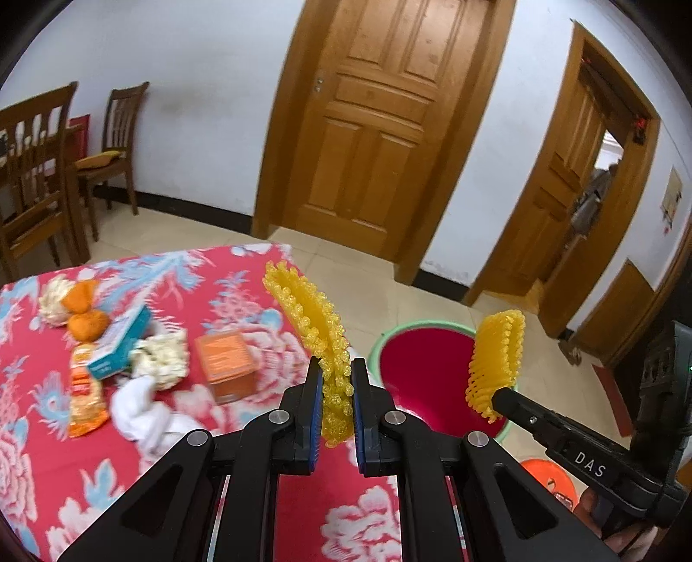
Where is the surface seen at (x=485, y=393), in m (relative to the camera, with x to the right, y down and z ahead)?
(0.110, 0.074, 0.172)

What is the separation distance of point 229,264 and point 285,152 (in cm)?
117.0

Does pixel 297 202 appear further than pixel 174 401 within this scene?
Yes

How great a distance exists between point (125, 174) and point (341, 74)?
58.21 inches

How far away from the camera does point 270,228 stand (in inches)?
60.33

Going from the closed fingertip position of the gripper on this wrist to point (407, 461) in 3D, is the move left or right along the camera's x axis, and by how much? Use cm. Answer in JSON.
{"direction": "right", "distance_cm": 1.8}

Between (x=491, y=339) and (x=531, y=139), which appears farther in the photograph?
(x=531, y=139)

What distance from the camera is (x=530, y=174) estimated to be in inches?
40.25

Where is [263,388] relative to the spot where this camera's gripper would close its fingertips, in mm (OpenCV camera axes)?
(-76, 56, 114)

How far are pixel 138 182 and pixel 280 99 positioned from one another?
1.180 m

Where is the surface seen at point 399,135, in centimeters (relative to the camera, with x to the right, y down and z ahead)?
(32.2, -87.3, 124.5)

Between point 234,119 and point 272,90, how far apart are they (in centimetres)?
26.5

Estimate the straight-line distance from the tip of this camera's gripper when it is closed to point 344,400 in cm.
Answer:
2.6

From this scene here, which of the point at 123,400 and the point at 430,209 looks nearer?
the point at 123,400

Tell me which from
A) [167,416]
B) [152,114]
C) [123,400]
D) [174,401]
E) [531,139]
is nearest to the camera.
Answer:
[123,400]

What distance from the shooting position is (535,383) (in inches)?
45.95

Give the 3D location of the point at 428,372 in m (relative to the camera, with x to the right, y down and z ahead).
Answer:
(0.174, 0.152, 0.492)

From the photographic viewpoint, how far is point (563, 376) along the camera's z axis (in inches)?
50.47

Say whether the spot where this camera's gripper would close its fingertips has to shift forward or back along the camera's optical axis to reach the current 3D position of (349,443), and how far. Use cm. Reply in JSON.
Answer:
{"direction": "forward", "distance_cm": 9.2}

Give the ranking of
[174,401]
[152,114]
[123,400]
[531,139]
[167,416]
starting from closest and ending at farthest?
[123,400]
[167,416]
[174,401]
[531,139]
[152,114]

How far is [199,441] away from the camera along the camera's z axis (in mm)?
61

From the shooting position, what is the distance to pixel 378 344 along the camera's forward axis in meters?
0.377

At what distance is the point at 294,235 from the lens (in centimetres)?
163.2

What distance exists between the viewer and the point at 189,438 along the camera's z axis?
6.1 centimetres

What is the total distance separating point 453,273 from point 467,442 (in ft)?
5.028

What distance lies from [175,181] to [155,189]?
20.5cm

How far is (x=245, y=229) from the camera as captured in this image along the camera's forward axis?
4.905 feet
